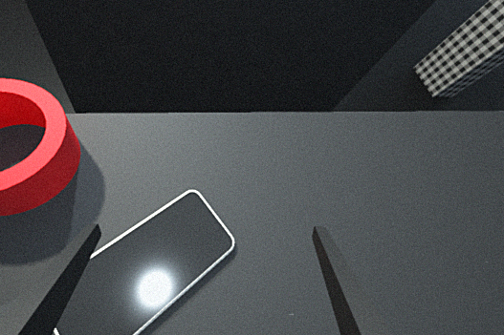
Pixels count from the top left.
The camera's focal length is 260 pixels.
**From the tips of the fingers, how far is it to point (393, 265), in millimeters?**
262 millimeters

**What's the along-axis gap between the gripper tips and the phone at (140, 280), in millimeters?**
52 millimeters

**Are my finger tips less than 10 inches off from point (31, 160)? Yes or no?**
yes

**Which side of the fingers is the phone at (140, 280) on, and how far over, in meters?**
0.06 meters to the left

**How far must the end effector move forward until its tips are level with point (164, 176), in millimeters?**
137 millimeters

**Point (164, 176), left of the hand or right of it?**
left

